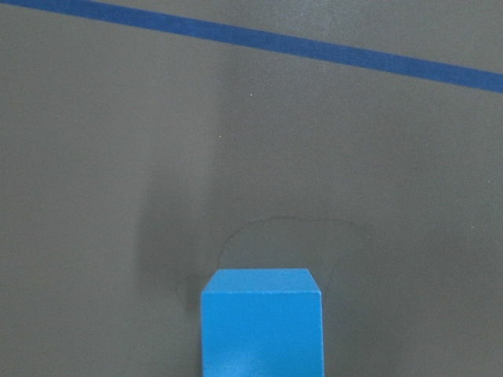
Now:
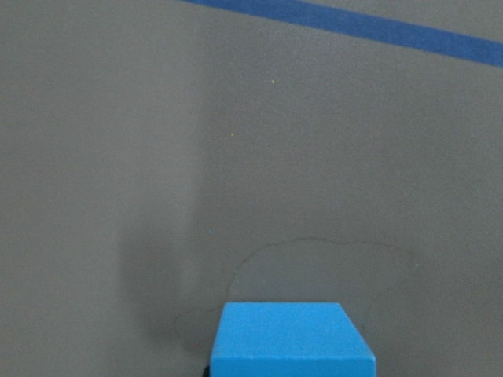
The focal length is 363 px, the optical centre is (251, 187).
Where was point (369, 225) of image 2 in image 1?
[330, 205]
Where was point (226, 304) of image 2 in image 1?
[217, 270]
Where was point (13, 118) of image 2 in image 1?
[48, 126]
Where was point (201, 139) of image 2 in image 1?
[196, 140]
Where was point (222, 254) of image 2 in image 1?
[213, 231]
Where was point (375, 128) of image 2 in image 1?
[332, 129]
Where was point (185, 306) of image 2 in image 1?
[185, 273]
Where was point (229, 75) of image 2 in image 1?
[217, 90]
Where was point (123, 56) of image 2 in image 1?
[134, 77]
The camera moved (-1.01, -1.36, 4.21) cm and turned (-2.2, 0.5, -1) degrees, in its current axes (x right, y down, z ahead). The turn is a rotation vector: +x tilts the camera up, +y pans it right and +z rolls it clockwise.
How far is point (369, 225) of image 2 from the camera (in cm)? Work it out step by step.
Match in image 1: (330, 205)
Lens distortion: small
Without the rotation = (330, 205) rotated by (2.2, -0.5, 1) degrees = (326, 192)
Shift in x = 326 - 369 = -43 px
Pixels from centre = 326 - 251 = 75 px
Depth = (focal length * move right - pixels from centre * move ahead) / shift = (363 * (-1.01) - 75 * 4.21) / (-43) = (-366.63 - 315.75) / (-43) = -682.38 / (-43) = 15.9 cm
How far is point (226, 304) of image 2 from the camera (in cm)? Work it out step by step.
Match in image 1: (217, 270)
Lens distortion: small
Without the rotation = (217, 270) rotated by (2.2, -0.5, 1) degrees = (213, 255)
Shift in y = 255 - 304 = -49 px
Pixels from centre = 255 - 187 = 68 px
Depth = (focal length * move down - pixels from centre * move ahead) / shift = (363 * (-1.36) - 68 * 4.21) / (-49) = (-493.68 - 286.28) / (-49) = -779.96 / (-49) = 15.9 cm
